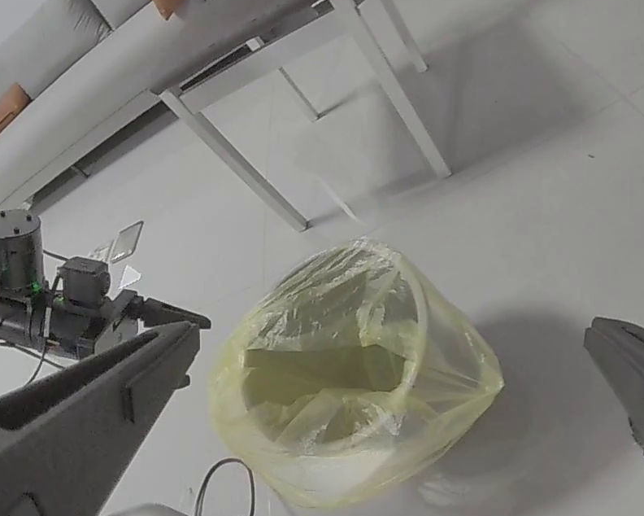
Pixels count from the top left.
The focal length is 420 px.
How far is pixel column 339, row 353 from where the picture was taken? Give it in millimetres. Around 475 mm
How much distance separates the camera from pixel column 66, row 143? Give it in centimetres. Around 176.2 cm
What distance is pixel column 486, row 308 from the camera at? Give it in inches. Around 24.1 in
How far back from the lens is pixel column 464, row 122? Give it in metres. Around 0.808 m
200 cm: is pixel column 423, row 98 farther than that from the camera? No
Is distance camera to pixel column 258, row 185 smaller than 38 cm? No
